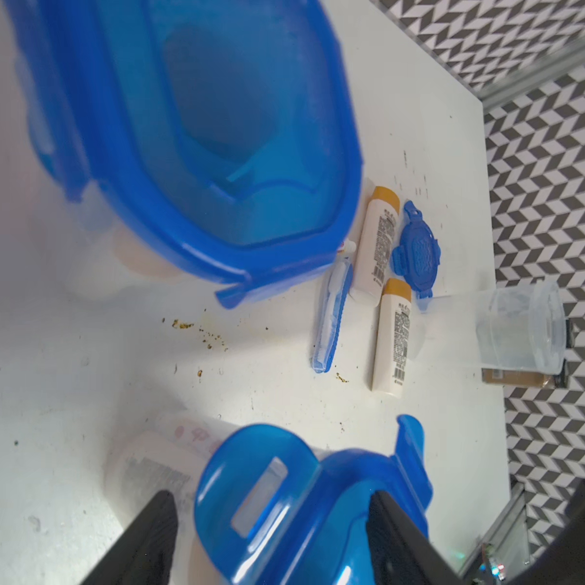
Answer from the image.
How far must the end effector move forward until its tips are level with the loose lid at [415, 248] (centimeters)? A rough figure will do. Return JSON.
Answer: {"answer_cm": 33}
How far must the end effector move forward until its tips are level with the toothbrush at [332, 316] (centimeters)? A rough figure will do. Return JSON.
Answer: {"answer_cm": 21}
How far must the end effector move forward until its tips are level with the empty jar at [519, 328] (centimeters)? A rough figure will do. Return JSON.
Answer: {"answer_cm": 20}
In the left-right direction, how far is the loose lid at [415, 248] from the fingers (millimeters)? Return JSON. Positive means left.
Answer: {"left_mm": -193}
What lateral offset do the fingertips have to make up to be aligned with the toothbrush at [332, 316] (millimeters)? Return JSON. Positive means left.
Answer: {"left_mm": -69}
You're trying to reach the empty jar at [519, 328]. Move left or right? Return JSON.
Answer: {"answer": "right"}
